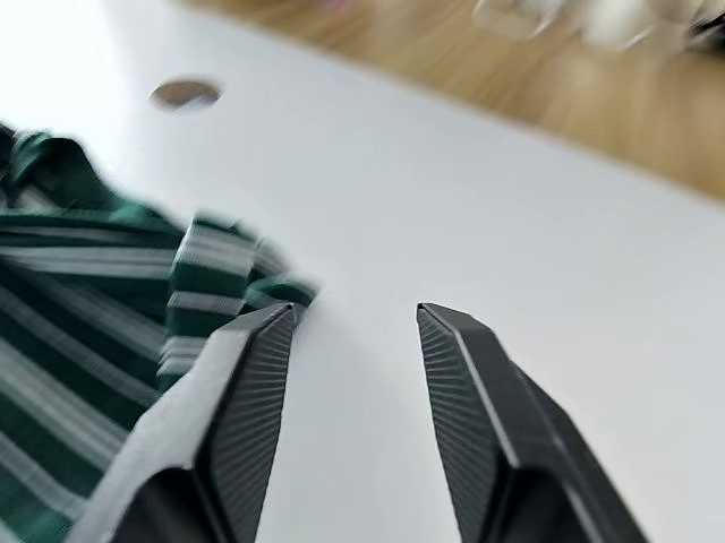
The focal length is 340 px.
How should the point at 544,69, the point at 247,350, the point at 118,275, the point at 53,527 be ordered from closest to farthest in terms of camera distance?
the point at 247,350, the point at 53,527, the point at 118,275, the point at 544,69

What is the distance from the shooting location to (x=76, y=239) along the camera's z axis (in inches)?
6.58

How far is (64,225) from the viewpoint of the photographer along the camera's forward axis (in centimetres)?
16.8

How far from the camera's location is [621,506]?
48 mm

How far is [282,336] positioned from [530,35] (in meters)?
0.524

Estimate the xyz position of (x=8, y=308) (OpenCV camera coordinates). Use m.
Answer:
(-0.160, 0.009, 0.153)

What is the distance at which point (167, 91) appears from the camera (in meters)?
0.282

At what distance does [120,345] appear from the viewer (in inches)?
5.93

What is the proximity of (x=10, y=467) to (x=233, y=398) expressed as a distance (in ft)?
0.415

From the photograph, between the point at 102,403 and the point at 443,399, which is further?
the point at 102,403

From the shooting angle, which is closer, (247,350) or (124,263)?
(247,350)

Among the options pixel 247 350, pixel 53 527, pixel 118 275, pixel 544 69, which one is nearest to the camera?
pixel 247 350

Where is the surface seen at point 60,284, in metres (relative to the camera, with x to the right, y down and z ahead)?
(-0.142, -0.002, 0.161)

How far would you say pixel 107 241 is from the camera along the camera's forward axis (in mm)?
169

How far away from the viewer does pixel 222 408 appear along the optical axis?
59 millimetres

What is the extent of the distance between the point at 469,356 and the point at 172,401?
0.183ft

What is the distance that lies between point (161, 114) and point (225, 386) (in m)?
0.282

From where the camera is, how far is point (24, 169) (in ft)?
0.607

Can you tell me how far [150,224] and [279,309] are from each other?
4.85 inches

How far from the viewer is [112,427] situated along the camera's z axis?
0.432 feet

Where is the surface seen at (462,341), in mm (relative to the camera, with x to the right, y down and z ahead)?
(21, 11, 72)

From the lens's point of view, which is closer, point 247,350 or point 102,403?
point 247,350

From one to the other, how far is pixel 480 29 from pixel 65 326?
0.514 m
